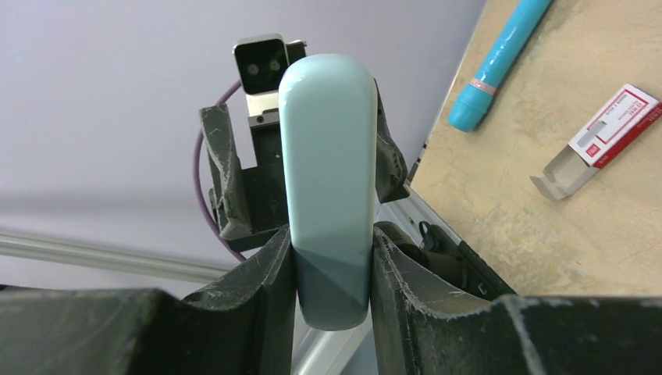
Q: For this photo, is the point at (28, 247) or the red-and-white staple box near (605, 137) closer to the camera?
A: The nearer one is the red-and-white staple box near (605, 137).
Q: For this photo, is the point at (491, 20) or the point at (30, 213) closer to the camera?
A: The nearer one is the point at (491, 20).
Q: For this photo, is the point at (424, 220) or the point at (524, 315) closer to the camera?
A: The nearer one is the point at (524, 315).
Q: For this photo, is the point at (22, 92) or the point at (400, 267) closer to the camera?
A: The nearer one is the point at (400, 267).
